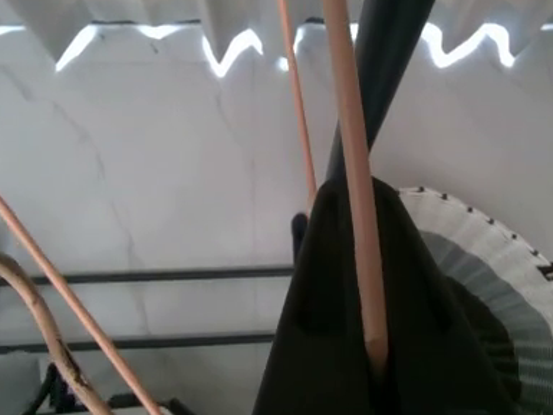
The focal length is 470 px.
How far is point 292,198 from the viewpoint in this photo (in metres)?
1.132

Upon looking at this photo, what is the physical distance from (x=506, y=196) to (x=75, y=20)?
1.164 metres

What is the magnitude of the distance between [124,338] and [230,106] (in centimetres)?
60.3

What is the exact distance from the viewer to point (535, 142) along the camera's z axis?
3.811ft

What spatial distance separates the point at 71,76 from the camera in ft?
4.014

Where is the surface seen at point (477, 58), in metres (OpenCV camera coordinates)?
(0.549, -0.408, 1.222)

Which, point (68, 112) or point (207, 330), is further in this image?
point (68, 112)

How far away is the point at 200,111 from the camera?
3.927 ft

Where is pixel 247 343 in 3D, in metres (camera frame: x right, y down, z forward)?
(-0.061, 0.300, 1.033)

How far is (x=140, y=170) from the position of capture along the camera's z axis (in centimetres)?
115.9

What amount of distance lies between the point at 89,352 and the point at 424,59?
3.574 ft

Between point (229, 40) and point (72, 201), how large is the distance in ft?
1.805

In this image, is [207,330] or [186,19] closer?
[207,330]

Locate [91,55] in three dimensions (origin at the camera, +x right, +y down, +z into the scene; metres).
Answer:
(-0.477, -0.395, 1.236)

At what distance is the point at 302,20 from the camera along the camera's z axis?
3.834 feet

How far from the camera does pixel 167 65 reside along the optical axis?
4.032 feet

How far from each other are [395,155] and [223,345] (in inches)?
24.18

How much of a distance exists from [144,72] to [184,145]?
23.1cm

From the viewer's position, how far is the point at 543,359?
76.5 cm

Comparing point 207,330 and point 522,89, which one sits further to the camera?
point 522,89

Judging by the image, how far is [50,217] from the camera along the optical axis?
1.131 meters
